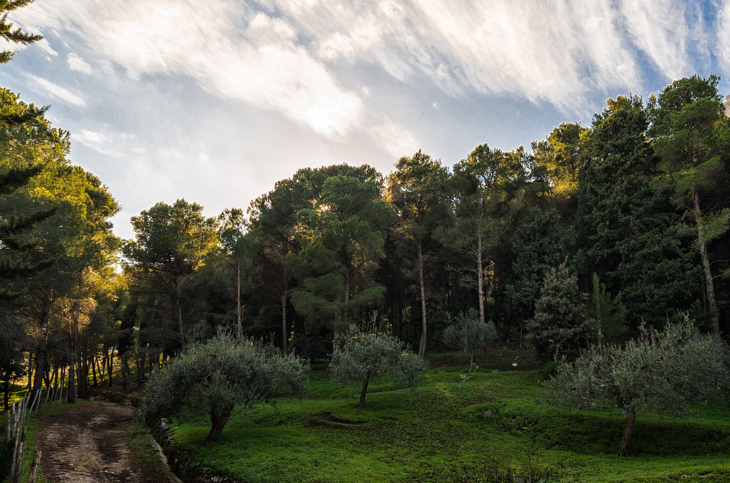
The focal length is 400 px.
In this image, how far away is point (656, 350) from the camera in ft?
59.6

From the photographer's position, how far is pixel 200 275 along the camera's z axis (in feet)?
153

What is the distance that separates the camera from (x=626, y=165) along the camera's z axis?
3721 centimetres

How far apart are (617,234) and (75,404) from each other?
182 feet

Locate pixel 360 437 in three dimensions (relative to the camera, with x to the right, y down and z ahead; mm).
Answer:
(-138, 10412, 20943)

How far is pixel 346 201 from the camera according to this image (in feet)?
147

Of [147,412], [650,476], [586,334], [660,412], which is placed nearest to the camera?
[650,476]

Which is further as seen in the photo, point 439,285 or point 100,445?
point 439,285

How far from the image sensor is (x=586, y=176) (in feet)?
140

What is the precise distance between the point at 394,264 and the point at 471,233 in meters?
11.5

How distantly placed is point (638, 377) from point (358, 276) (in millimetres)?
30168

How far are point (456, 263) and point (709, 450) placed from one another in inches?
1473

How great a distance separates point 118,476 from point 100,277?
30.9 meters

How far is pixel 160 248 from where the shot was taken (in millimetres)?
45472

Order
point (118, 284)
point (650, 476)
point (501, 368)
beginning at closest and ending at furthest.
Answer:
point (650, 476), point (501, 368), point (118, 284)

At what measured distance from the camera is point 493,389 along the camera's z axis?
28.3 meters

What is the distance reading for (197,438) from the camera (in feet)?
72.7

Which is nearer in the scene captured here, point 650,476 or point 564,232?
point 650,476

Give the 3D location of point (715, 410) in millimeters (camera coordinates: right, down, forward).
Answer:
(21557, 10362, 21933)

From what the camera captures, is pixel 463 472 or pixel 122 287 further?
pixel 122 287

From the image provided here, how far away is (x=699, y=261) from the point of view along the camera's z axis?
35635 millimetres

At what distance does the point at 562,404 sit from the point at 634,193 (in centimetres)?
2714

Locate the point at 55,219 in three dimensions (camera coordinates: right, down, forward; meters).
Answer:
(-22.87, -1.55, 32.80)
